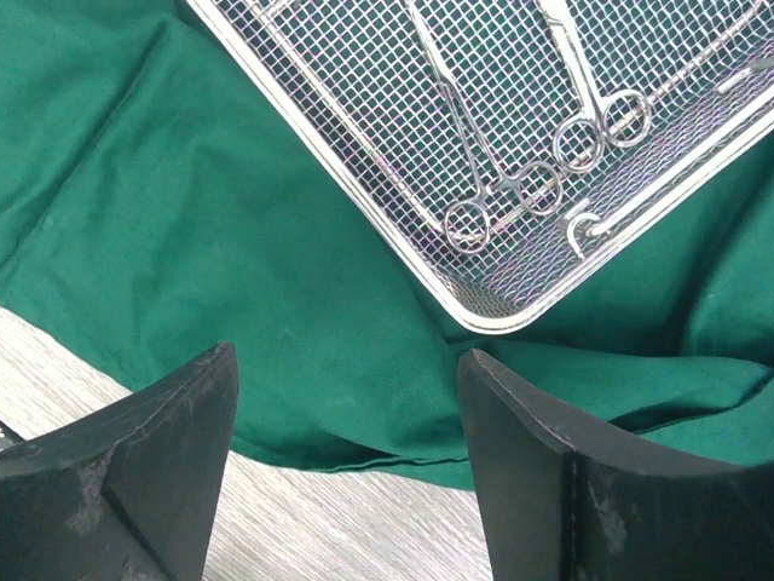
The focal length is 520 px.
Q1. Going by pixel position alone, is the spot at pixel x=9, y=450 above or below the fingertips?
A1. Below

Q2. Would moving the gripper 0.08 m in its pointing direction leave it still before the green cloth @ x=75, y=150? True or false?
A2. True

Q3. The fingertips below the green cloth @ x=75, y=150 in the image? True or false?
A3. True

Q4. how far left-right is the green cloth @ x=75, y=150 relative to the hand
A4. 0.129 m left

